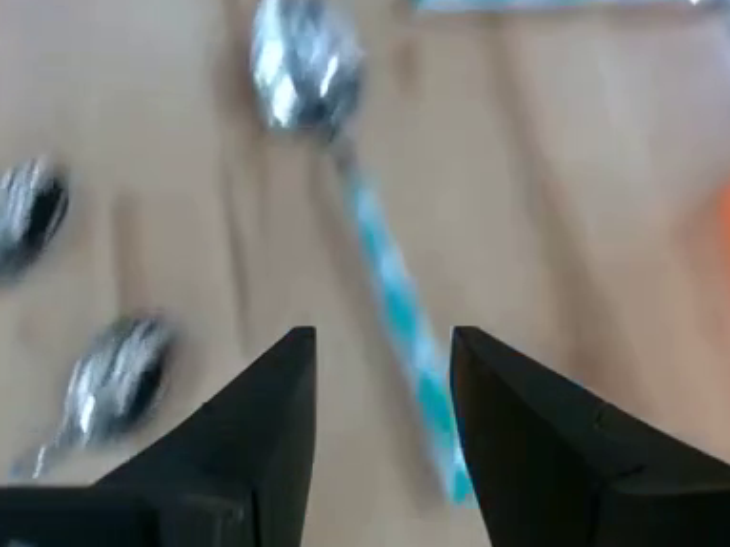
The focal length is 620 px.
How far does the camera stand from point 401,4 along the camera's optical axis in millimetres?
267

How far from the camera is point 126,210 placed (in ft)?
0.765

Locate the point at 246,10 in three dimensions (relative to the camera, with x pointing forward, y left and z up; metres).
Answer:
(0.259, 0.051, 0.113)

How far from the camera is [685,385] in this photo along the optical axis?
0.779ft

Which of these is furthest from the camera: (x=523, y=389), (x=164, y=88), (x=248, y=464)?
(x=164, y=88)

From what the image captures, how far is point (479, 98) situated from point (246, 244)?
0.115 metres

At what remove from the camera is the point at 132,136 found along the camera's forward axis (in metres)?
0.241

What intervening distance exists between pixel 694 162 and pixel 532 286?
91 millimetres

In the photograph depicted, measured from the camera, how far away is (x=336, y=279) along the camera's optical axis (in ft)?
0.770

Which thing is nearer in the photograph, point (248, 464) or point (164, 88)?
point (248, 464)

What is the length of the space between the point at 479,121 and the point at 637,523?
217 mm

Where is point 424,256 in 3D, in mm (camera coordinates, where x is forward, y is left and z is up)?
(240, -22, 7)

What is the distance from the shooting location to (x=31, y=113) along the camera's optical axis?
0.239 meters

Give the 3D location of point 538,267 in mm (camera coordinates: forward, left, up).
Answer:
(243, -67, 2)

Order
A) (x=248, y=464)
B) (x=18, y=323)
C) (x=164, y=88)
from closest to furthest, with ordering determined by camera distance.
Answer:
1. (x=248, y=464)
2. (x=18, y=323)
3. (x=164, y=88)

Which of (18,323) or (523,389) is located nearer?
(523,389)

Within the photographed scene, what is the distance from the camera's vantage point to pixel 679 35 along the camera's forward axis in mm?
276

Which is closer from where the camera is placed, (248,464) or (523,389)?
(248,464)

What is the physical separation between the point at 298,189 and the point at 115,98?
84 mm

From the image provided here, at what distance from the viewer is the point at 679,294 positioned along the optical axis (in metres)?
0.246

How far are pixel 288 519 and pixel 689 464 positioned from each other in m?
0.043

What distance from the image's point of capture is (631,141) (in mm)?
261

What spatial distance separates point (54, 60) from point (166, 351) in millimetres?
135
